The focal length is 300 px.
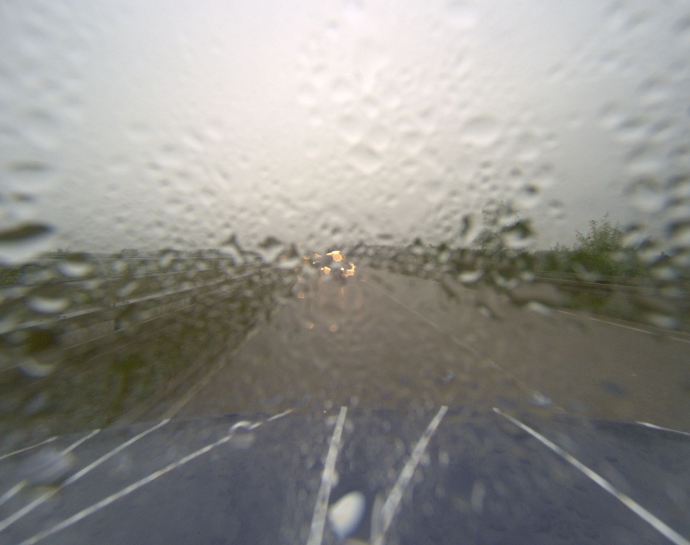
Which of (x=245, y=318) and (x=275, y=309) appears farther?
(x=275, y=309)

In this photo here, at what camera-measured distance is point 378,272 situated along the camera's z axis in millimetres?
27273

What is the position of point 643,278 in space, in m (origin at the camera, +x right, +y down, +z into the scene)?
(10.81, 0.18, 10.74)

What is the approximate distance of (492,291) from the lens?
11.8 metres

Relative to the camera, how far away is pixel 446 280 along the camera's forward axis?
1629 centimetres

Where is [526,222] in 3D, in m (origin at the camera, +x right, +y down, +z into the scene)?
(11.56, -3.21, 18.73)

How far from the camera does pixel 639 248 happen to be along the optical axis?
12564 mm

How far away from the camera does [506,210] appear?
19.6m

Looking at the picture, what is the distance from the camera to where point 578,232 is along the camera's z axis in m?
14.2

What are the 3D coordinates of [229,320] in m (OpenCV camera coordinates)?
(-2.64, 1.09, 6.88)

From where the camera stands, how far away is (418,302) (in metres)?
10.1

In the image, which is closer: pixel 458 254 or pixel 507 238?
pixel 507 238

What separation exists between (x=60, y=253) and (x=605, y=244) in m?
29.0

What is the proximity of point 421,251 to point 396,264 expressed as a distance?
4728 millimetres

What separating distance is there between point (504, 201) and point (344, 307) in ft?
50.1

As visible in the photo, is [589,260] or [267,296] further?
[589,260]

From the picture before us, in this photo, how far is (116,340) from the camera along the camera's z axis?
4.63 metres

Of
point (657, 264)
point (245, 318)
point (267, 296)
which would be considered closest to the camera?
point (245, 318)

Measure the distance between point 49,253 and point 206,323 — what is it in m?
17.8

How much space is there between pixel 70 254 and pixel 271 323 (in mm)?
17988

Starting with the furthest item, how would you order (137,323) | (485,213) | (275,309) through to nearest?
(485,213) → (275,309) → (137,323)

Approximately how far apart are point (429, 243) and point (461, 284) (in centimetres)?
1702

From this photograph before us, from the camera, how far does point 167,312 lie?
484 cm
